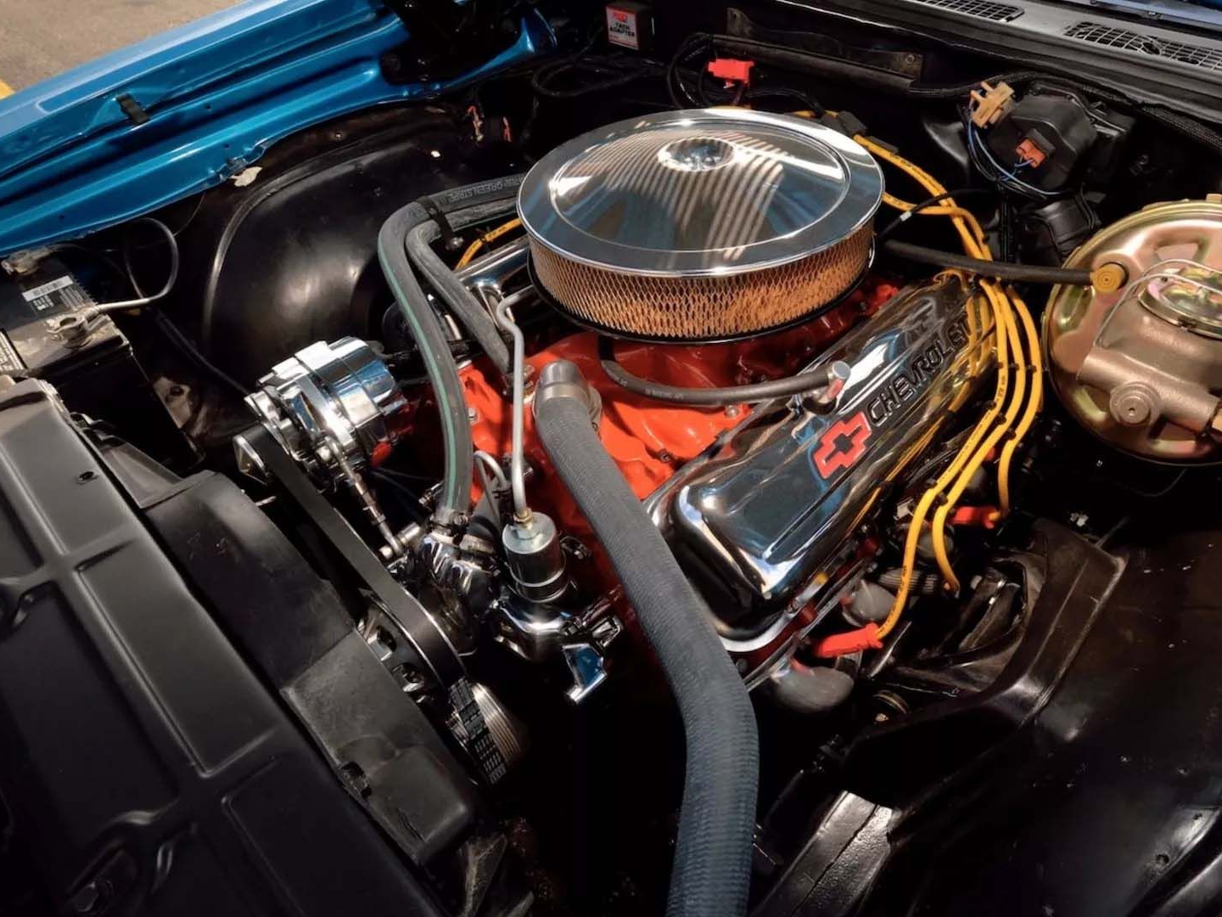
true width of the black rubber hose at x=434, y=333 (mm) ... 28
the pleated air filter element longest dimension (mm) ... 309
nearest to cam (the upper radiator hose at x=678, y=660|the pleated air filter element) ... upper radiator hose
the upper radiator hose at x=678, y=660 grasp width (mm) ... 41
measured depth of the chrome valve cover (mm) ... 898
